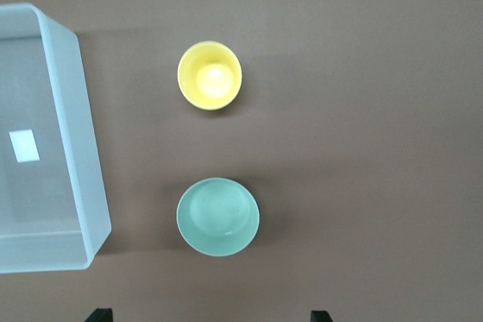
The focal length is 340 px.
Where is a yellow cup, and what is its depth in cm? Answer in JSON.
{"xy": [210, 69], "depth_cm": 46.3}
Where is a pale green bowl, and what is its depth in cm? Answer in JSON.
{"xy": [217, 211], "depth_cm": 52.7}
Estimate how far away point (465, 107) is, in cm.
47.7
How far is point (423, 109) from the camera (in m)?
0.479
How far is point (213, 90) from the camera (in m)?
0.474
